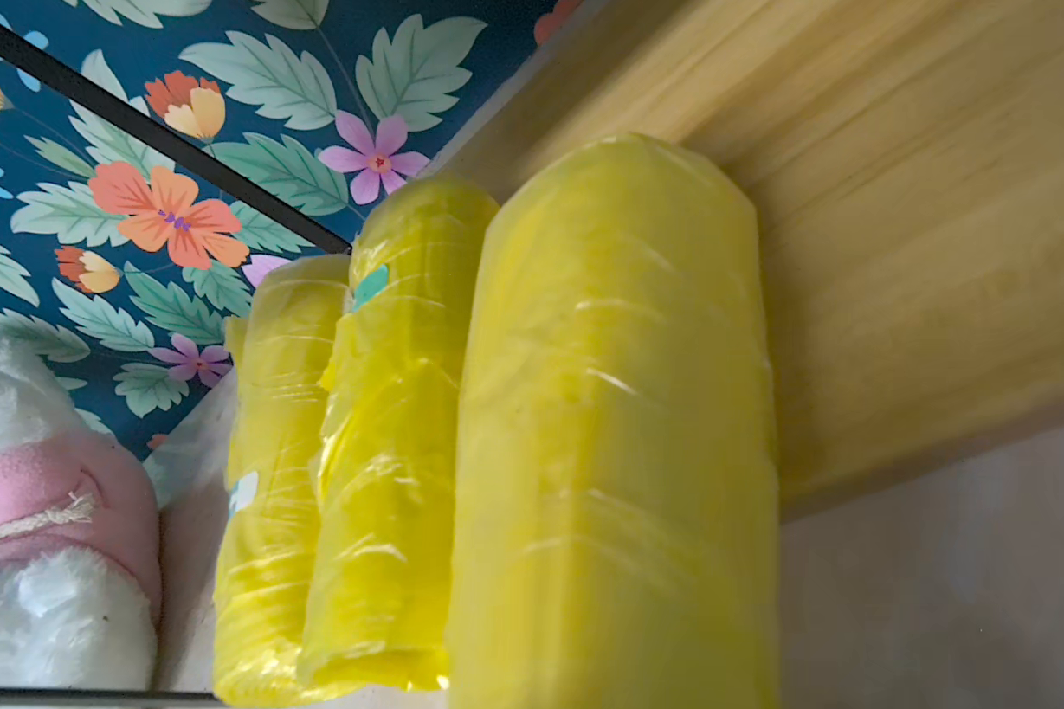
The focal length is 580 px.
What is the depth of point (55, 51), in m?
0.289
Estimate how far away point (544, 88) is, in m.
0.240
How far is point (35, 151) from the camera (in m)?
0.326
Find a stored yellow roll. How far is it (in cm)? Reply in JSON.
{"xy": [378, 606], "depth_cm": 11.6}
